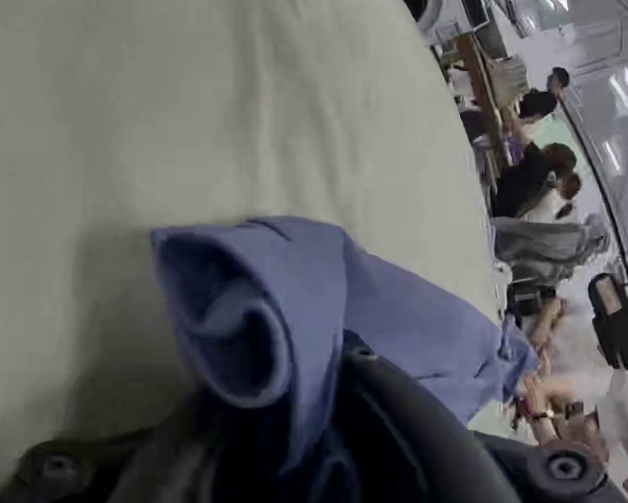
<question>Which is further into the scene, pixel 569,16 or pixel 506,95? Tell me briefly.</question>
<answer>Pixel 569,16 is farther.</answer>
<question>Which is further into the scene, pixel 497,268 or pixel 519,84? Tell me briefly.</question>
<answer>Pixel 519,84 is farther.</answer>
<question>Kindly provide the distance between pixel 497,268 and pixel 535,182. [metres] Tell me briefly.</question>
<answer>It comes to 1.01 m.</answer>
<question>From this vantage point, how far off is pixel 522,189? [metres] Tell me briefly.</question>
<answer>It's 1.54 m away.</answer>
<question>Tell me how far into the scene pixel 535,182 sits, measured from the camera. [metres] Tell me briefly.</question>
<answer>About 1.51 m.</answer>
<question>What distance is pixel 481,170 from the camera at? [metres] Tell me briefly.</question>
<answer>Roughly 1.47 m.</answer>
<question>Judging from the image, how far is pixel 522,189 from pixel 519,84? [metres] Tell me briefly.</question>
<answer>Roughly 0.55 m.</answer>
